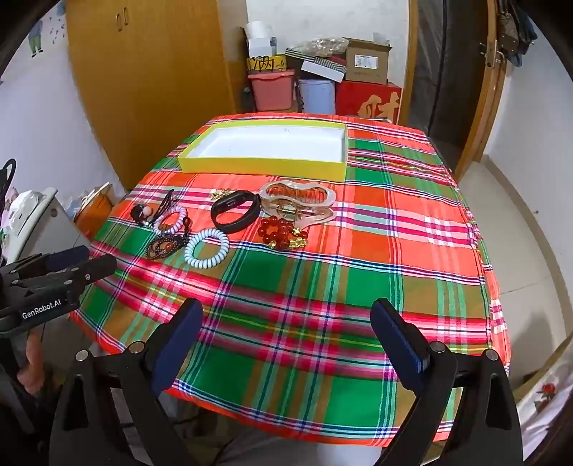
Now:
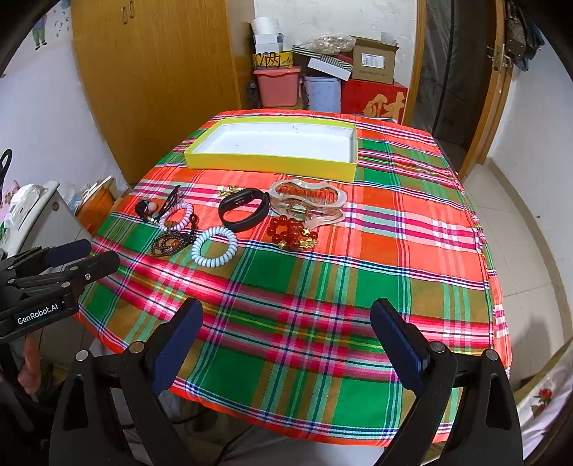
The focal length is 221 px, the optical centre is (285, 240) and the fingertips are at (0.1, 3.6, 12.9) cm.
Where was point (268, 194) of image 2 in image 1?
[259, 196]
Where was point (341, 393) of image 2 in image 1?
[333, 391]
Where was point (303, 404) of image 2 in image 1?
[294, 403]
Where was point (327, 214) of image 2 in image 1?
[318, 213]
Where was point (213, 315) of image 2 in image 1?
[205, 316]
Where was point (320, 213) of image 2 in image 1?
[310, 213]
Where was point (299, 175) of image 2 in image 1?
[290, 176]
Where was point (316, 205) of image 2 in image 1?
[305, 205]
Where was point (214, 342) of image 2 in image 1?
[206, 341]
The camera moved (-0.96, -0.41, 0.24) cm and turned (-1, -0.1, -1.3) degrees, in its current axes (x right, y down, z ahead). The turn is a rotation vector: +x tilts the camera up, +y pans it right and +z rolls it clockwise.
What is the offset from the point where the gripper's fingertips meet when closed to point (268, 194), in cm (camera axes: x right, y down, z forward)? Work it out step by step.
In image 1: (259, 196)
Lens distortion: small
With the camera's turn undone = (259, 196) rotated by (1, 0.1, 1.3) degrees = (260, 191)
Disparity in x = 260 − 268 = -8 px, too small to triangulate
Estimated depth ≈ 27.0 cm
Right of the camera ≈ -2.1 cm
Down from the camera ≈ -5.8 cm
From the fingertips = (right, down, depth) − fingertips = (-2.1, -5.8, 27.0) − (0.1, 3.6, 12.9) = (-2.2, -9.4, 14.1) cm
Between the fingers? no
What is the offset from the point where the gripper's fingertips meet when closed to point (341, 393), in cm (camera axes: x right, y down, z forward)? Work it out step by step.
In image 1: (333, 391)
Lens distortion: too large to triangulate
Estimated depth ≈ 14.3 cm
Right of the camera ≈ 4.6 cm
Down from the camera ≈ 12.3 cm
From the fingertips = (right, down, depth) − fingertips = (4.6, 12.3, 14.3) − (0.1, 3.6, 12.9) = (4.5, 8.7, 1.4) cm
Between the fingers? no
